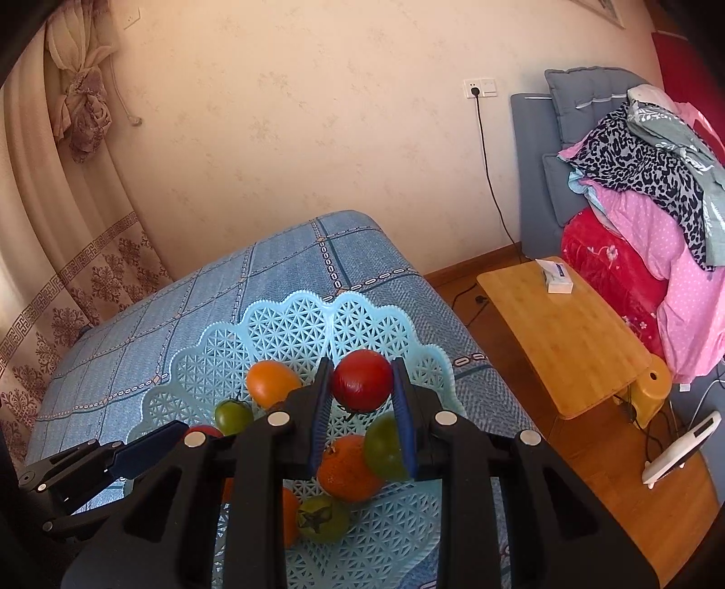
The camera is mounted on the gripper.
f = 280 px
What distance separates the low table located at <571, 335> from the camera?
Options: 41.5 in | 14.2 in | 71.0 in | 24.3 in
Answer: 24.3 in
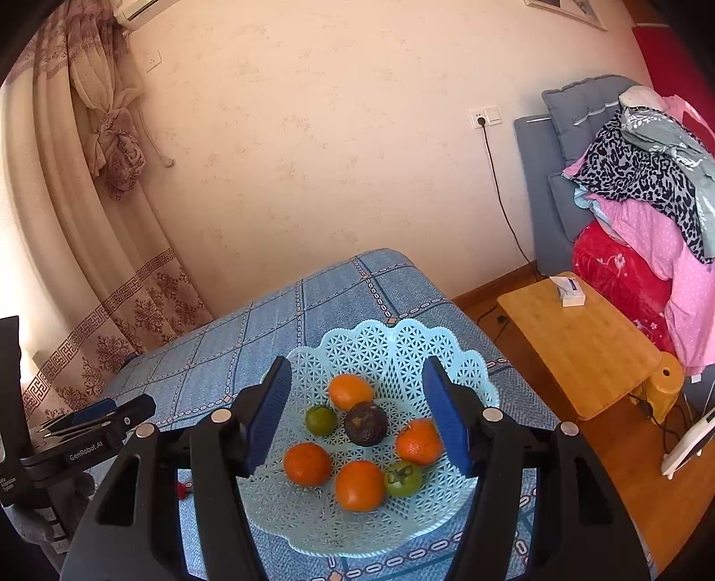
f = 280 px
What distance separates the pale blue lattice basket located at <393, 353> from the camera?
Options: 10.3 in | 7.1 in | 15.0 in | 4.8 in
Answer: 10.3 in
